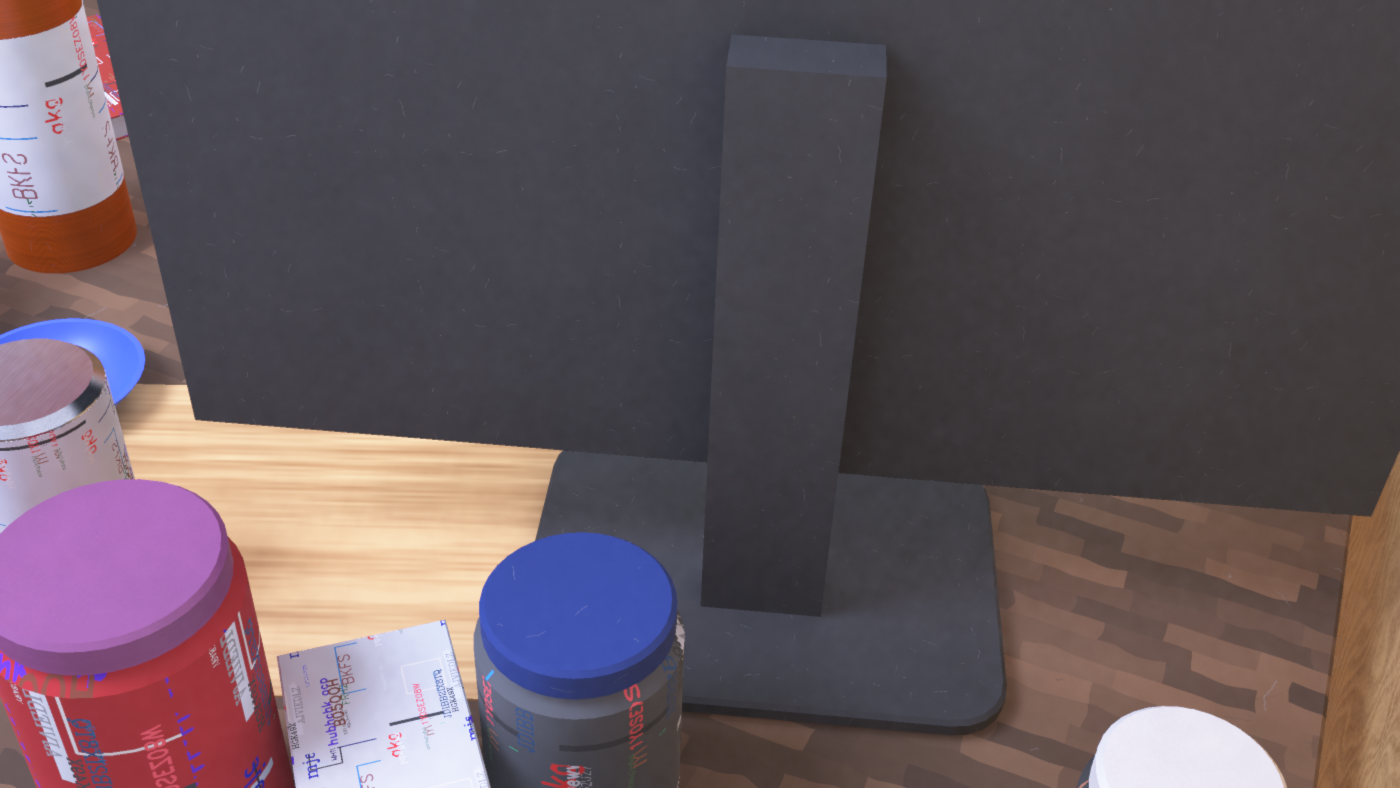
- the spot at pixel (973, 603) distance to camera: 69.2 centimetres
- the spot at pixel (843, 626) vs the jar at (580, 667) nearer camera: the jar at (580, 667)
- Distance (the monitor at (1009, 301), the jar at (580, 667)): 22.5 centimetres
